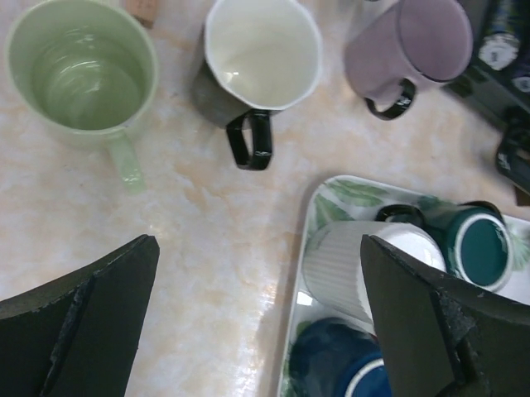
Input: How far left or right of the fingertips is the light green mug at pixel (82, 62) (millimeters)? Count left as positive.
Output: 142
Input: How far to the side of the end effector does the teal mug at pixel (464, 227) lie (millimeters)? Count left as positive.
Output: -181
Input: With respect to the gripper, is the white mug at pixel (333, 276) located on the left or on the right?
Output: right
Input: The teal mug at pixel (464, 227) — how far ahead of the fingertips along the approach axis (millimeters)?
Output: 100
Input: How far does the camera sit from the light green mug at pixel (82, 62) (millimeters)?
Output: 288
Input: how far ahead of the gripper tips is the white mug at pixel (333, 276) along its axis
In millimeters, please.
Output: 62
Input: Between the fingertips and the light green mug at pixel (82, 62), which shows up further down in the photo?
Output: the fingertips
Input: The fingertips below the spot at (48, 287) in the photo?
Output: no
